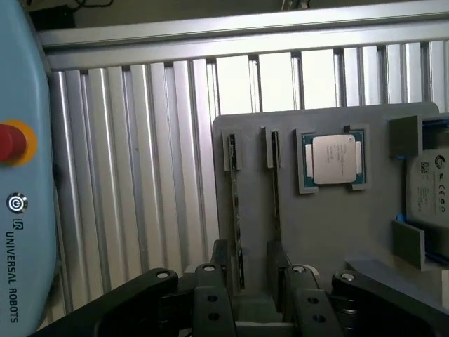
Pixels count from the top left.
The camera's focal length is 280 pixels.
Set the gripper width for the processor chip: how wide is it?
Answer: 3.8 centimeters
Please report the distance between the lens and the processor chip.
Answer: 23.9 centimeters
